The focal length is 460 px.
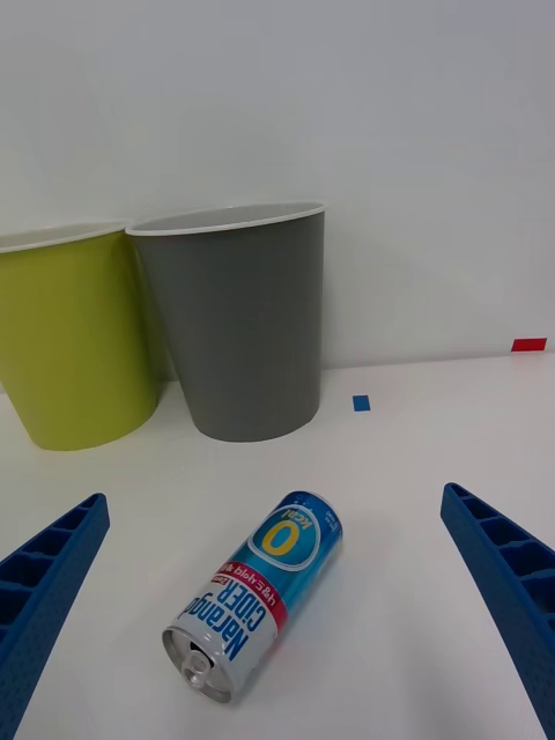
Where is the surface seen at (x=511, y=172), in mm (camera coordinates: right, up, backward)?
(280, 235, -526)

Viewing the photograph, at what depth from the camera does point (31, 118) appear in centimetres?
52.3

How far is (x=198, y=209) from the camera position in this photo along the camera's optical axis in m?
0.561

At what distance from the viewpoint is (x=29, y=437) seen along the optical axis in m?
0.551

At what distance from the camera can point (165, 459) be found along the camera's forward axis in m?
0.480

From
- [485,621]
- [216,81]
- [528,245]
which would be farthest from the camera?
[528,245]

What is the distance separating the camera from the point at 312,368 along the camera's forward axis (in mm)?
499

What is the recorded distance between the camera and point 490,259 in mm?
572

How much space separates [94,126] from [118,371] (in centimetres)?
29.0

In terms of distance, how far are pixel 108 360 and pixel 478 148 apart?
48.0 centimetres

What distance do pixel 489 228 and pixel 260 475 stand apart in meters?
0.410

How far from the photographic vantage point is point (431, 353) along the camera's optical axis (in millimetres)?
630

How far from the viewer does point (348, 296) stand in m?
0.602

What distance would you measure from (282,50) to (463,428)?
0.447 meters

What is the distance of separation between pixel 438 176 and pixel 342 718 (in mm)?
533

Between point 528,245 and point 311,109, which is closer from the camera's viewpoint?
point 311,109

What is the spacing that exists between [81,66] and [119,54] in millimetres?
46

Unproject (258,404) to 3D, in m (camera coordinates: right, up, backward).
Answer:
(-0.015, -0.032, -0.470)

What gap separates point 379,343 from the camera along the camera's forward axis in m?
0.629

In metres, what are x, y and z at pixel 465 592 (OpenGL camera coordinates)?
(0.129, -0.147, -0.301)

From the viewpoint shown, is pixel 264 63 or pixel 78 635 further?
pixel 264 63

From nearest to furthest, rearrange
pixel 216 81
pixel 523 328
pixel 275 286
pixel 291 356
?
pixel 275 286
pixel 291 356
pixel 216 81
pixel 523 328

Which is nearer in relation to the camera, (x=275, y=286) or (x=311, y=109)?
(x=275, y=286)
